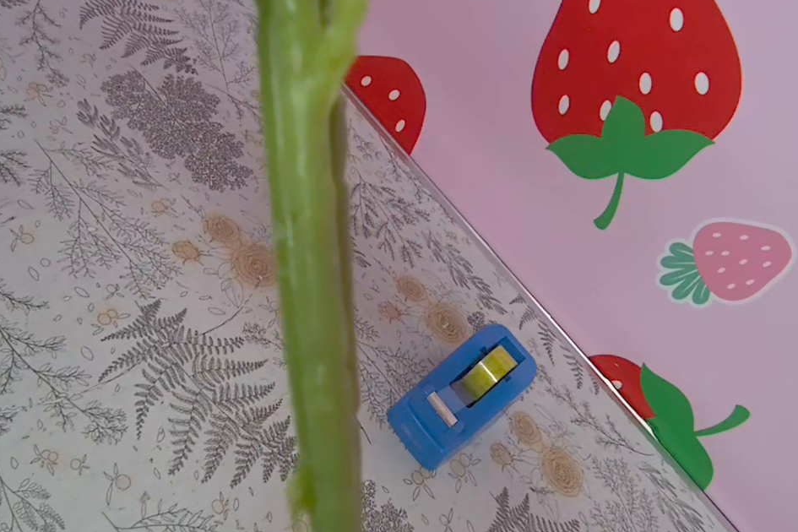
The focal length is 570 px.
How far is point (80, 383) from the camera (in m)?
0.353
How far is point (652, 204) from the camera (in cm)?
50.1
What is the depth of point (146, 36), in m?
0.570
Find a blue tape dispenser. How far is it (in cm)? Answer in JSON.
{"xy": [453, 404], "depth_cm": 41.0}
